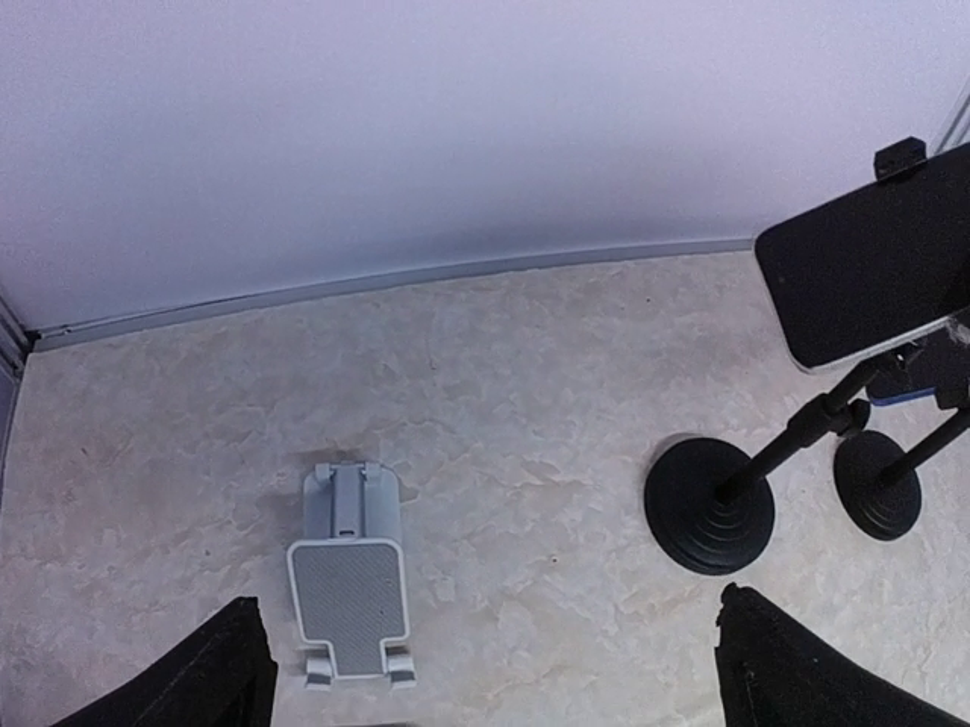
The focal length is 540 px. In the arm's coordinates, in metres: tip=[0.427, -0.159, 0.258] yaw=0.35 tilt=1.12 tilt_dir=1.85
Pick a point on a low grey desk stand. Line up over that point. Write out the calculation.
Low grey desk stand: at (350, 582)
Where the gripper would land: (442, 690)
Error right in the picture ≈ -0.054 m
Error up in the picture ≈ 0.056 m
Picture right, in the arm's axes = (cos(yaw), sin(yaw)) = (cos(0.35), sin(0.35)) = (0.939, 0.343)
Picture up, in the arm's axes = (-sin(yaw), cos(yaw)) = (-0.343, 0.939)
Move = error right * picture right + error up * picture up = -0.054 * (0.939, 0.343) + 0.056 * (-0.343, 0.939) = (-0.070, 0.034) m
Goal = tip + move = (0.427, -0.159) + (-0.070, 0.034) = (0.357, -0.125) m
Length of the move = sqrt((-0.070)^2 + 0.034^2) = 0.078 m
Lined up before the move (within 0.02 m)? 0.078 >= 0.02, so no
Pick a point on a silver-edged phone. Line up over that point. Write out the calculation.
Silver-edged phone: at (872, 274)
Where the gripper would land: (442, 690)
Error right in the picture ≈ 0.150 m
Error up in the picture ≈ 0.111 m
Picture right, in the arm's axes = (cos(yaw), sin(yaw)) = (cos(0.35), sin(0.35)) = (0.939, 0.343)
Picture up, in the arm's axes = (-sin(yaw), cos(yaw)) = (-0.343, 0.939)
Move = error right * picture right + error up * picture up = 0.150 * (0.939, 0.343) + 0.111 * (-0.343, 0.939) = (0.103, 0.156) m
Goal = tip + move = (0.427, -0.159) + (0.103, 0.156) = (0.530, -0.003) m
Length of the move = sqrt(0.103^2 + 0.156^2) = 0.187 m
Lined up before the move (within 0.02 m)? 0.187 >= 0.02, so no
